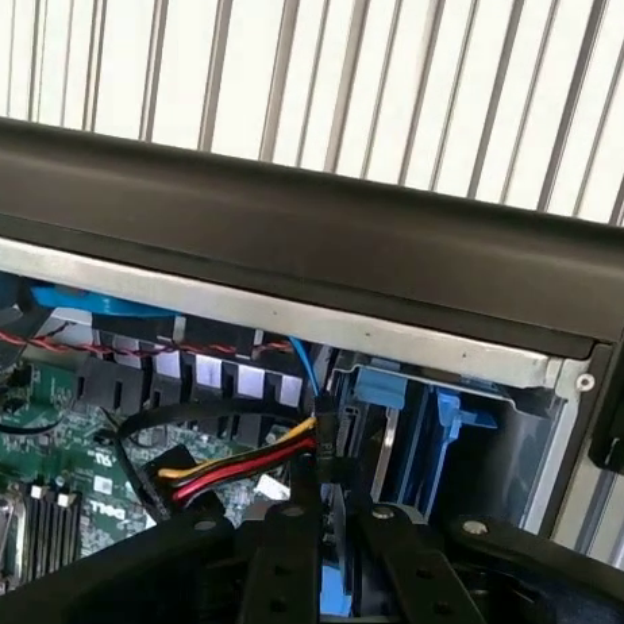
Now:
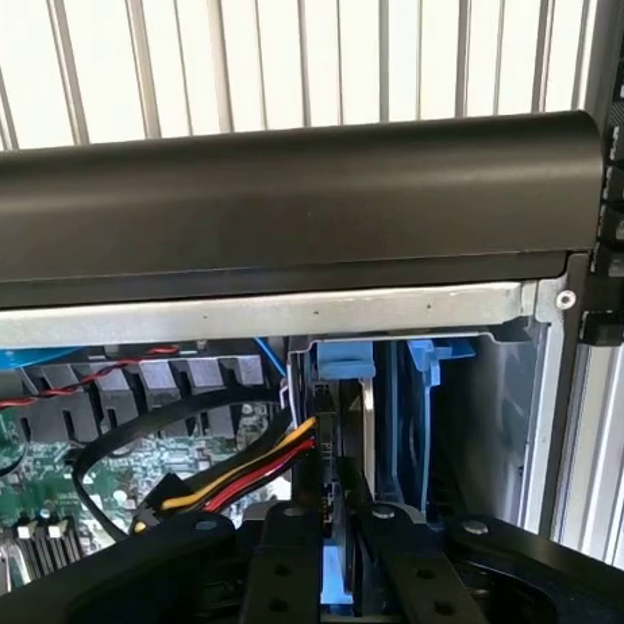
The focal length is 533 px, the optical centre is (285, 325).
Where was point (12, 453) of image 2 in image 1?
[51, 416]
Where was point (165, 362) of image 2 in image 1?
[219, 362]
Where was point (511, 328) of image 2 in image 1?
[533, 403]
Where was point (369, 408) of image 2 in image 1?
[388, 444]
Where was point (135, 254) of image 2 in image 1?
[236, 246]
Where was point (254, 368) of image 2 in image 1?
[293, 390]
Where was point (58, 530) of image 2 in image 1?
[66, 500]
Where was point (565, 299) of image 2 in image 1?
[584, 381]
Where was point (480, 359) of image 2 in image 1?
[500, 437]
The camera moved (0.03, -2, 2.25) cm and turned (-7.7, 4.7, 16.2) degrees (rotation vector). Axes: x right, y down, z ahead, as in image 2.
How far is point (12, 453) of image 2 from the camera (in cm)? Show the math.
Match in image 1: (51, 416)
Lens distortion: small
Without the rotation = (51, 416) rotated by (7.7, -4.7, -16.2) degrees = (29, 415)
Disparity in y = 415 - 453 = -38 px
Pixels from centre = 415 - 325 = 90 px
Depth = (focal length * move down - pixels from centre * move ahead) / disparity = (533 * (-2) - 90 * 2.25) / (-38) = (-1066 - 202.5) / (-38) = -1268.5 / (-38) = 33.4 cm
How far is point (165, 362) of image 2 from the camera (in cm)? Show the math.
Match in image 1: (219, 362)
Lens distortion: small
Without the rotation = (219, 362) rotated by (7.7, -4.7, -16.2) degrees = (178, 315)
Disparity in y = 315 - 362 = -47 px
Pixels from centre = 315 - 325 = -10 px
Depth = (focal length * move down - pixels from centre * move ahead) / disparity = (533 * (-2) - (-10) * 2.25) / (-47) = (-1066 - (-22.5)) / (-47) = -1043.5 / (-47) = 22.2 cm
